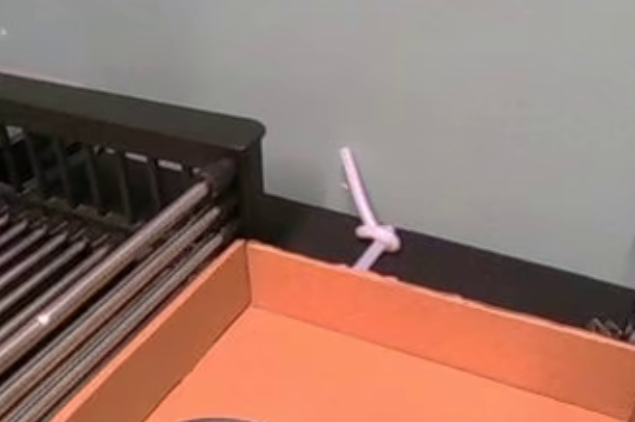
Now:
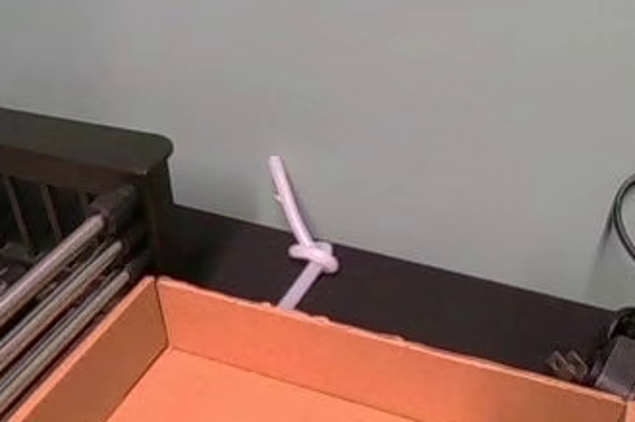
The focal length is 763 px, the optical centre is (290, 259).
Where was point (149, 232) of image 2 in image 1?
[242, 202]
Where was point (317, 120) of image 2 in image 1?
[387, 115]
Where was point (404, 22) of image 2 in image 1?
[470, 29]
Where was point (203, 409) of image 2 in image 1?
[282, 356]
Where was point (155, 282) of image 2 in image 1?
[245, 244]
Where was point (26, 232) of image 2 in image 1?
[128, 202]
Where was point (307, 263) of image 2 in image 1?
[372, 241]
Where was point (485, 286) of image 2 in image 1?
[531, 267]
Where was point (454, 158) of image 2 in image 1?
[508, 151]
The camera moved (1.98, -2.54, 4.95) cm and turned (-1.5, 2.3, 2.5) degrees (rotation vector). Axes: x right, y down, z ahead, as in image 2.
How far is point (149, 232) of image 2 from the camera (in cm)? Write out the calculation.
Same point in image 1: (242, 202)
Lens distortion: small
Corrected for the turn = (242, 202) rotated by (1.5, -2.3, -2.5) degrees = (208, 184)
Parallax in x = 208 - 149 = 59 px
Pixels from centre = 208 - 290 = -82 px
Depth = (focal length * move right - pixels from centre * move ahead) / parallax = (763 * 1.98 - (-82) * 4.95) / 59 = (1510.74 - (-405.9)) / 59 = 1916.64 / 59 = 32.5 cm
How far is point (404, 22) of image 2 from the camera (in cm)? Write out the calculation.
Same point in image 1: (470, 29)
Lens distortion: small
Corrected for the turn = (470, 29) rotated by (1.5, -2.3, -2.5) degrees = (429, 2)
Parallax in x = 429 - 404 = 25 px
Pixels from centre = 429 - 290 = 139 px
Depth = (focal length * move right - pixels from centre * move ahead) / parallax = (763 * 1.98 - 139 * 4.95) / 25 = (1510.74 - 688.05) / 25 = 822.69 / 25 = 32.9 cm
